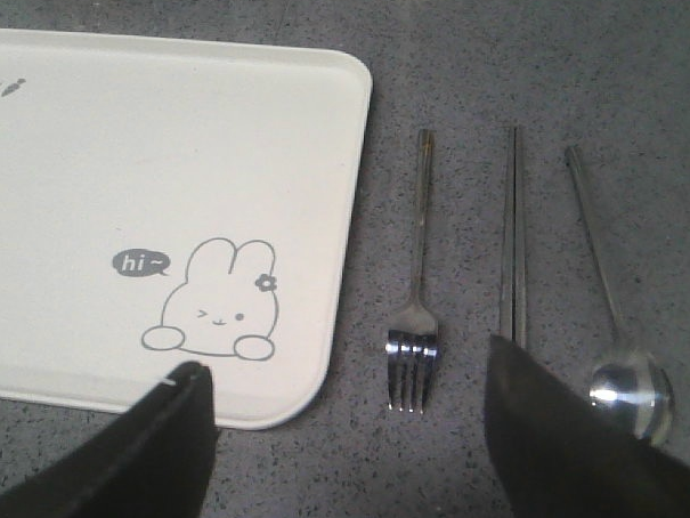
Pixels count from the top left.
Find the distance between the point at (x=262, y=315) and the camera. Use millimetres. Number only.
290

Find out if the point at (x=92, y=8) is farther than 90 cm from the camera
nope

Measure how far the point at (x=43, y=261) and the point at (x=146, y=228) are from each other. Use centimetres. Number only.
5.6

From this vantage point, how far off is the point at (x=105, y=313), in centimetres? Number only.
29.2

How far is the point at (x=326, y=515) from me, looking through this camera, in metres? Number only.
0.240

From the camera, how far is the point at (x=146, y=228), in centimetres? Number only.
32.2

